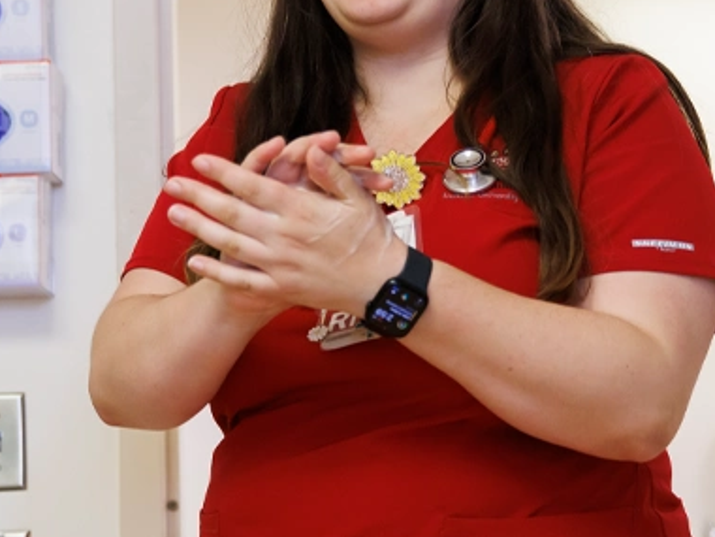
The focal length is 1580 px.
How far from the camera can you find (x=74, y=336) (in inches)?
77.5

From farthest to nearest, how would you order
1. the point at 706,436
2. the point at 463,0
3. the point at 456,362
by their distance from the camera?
the point at 706,436 > the point at 463,0 > the point at 456,362

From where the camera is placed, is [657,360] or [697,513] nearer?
[657,360]

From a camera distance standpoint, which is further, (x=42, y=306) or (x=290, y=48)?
(x=42, y=306)

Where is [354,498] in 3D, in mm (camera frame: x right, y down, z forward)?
(-2, 181, 1252)

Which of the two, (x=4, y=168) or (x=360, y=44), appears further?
(x=4, y=168)

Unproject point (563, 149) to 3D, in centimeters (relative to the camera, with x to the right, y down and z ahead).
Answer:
(17, -10, 133)

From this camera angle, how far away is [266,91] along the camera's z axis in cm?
150

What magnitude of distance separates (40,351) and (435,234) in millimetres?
816

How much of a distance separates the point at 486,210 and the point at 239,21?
3508 mm

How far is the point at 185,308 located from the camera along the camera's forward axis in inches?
49.7

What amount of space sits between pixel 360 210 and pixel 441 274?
0.25 ft

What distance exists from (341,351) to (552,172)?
23cm

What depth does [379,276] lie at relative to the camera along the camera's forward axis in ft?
3.73

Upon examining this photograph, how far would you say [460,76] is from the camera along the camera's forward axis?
1425 mm

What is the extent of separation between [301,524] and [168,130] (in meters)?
0.89

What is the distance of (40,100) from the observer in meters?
1.94

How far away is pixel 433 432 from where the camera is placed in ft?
4.15

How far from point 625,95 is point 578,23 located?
0.16 metres

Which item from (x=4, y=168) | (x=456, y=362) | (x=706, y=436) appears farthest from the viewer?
(x=706, y=436)

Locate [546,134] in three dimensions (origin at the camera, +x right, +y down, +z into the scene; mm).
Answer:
(158, -111, 1328)

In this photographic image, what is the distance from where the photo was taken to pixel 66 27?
2.02 m

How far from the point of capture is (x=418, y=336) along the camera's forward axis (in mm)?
1154
